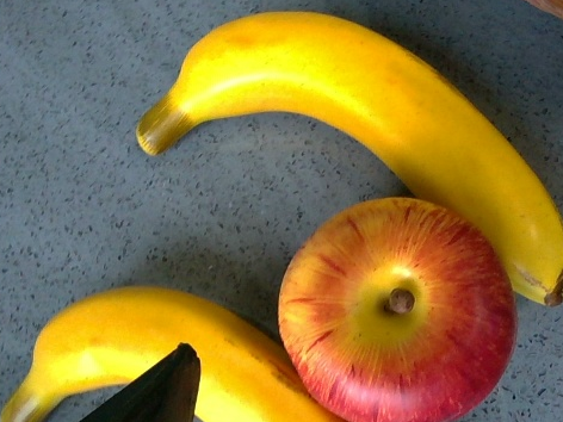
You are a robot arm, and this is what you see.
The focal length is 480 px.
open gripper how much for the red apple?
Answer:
6.7 centimeters
